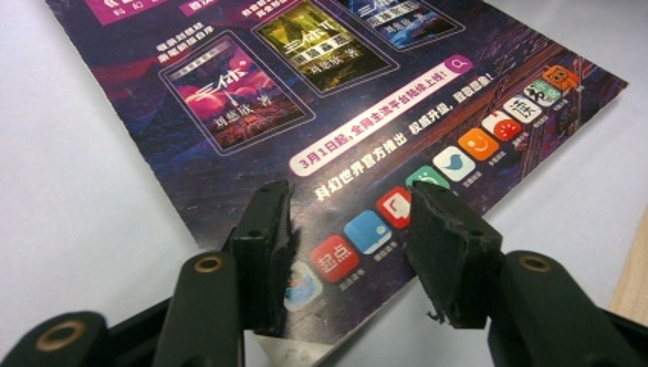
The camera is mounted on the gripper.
Judge whether the point at (9, 147) lies more than 10cm away from the camera. True or false? True
Say which is more distant from the camera: the point at (465, 303) or the point at (540, 142). The point at (540, 142)
The point at (387, 38) or the point at (295, 214), farther from camera? The point at (387, 38)
Which of these is closer to the viewer: the point at (353, 110) or the point at (382, 268)? The point at (382, 268)
Please estimate how far the point at (382, 268) lies from the point at (295, 214). 3.0cm
